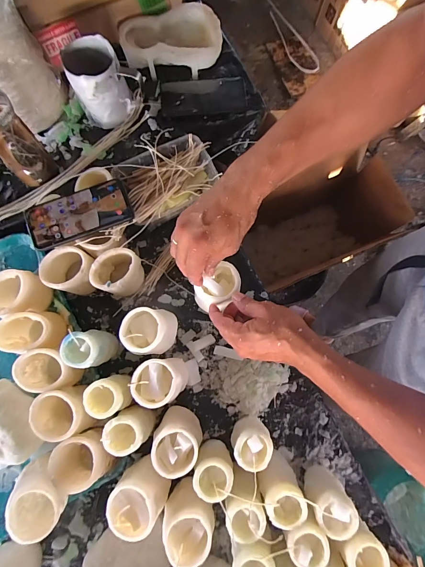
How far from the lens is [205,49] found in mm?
529

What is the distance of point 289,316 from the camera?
1.206 ft

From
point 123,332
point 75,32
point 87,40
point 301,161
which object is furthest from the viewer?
point 75,32

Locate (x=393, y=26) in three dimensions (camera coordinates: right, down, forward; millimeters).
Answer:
(180, -255, 296)

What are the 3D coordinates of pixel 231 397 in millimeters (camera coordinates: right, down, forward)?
(32, 190, 499)

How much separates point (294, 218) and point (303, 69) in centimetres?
101.7

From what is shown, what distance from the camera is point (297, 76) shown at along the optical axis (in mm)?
1427

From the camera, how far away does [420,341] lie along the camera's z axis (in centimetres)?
44.7

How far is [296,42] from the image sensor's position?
1477 millimetres

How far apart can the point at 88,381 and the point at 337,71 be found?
555 mm

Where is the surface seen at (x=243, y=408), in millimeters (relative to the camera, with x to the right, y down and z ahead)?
(52, 208, 494)

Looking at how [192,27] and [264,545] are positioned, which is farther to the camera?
[192,27]

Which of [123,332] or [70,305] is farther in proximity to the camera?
[70,305]

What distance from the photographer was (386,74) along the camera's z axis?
0.296m

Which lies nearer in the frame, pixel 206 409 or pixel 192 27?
pixel 206 409

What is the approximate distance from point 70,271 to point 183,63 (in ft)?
1.430

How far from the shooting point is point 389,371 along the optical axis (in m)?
0.479

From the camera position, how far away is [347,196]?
88.6 cm

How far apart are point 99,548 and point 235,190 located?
0.532 m

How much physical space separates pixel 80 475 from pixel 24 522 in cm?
7.9

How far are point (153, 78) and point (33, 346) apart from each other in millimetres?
526

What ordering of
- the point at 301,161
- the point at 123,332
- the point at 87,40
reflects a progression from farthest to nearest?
the point at 87,40 → the point at 123,332 → the point at 301,161

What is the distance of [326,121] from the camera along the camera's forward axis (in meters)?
0.316
